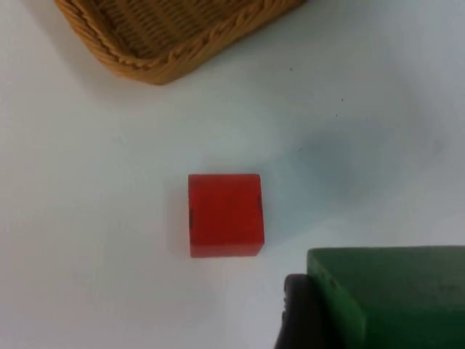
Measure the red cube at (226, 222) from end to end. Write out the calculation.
Actual size: about 5.6 cm
Edge pixels: (225, 174), (227, 255)
Size in the image = sqrt((227 - 225)^2 + (255 - 174)^2) = 81 px
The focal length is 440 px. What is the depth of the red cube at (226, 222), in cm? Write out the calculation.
Distance from the camera = focal length * actual size / size in the image = 440 * 5.6 / 81 = 30.4 cm
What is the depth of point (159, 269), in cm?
32.5
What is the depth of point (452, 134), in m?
0.381
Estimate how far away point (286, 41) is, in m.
0.398
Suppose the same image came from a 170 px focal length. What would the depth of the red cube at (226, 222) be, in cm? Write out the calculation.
Distance from the camera = focal length * actual size / size in the image = 170 * 5.6 / 81 = 11.8 cm
